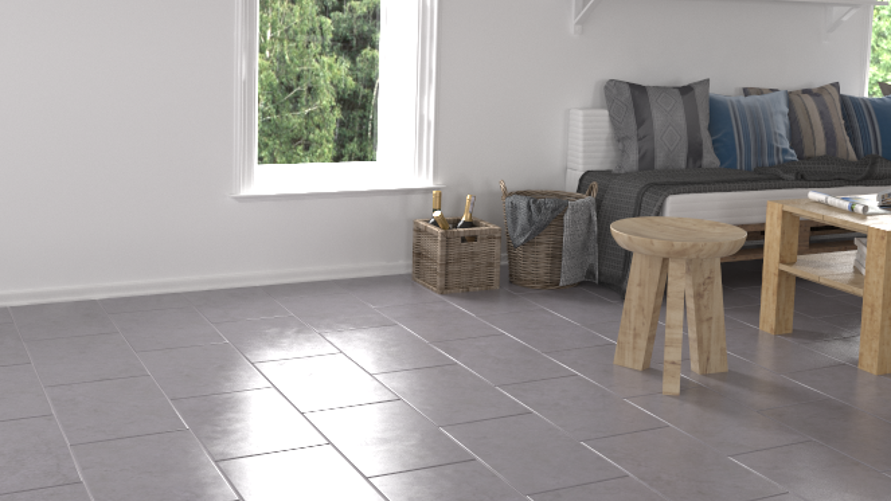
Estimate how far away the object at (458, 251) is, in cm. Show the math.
Opposite edges: (475, 220), (475, 290)
True size ≈ 28.5 cm
Size in pixels = 290 - 220 = 70 px
Focal length ≈ 1190 px
Distance from the camera = focal length × true size / size in pixels = 1190 × 28.5 / 70 = 484.5 cm
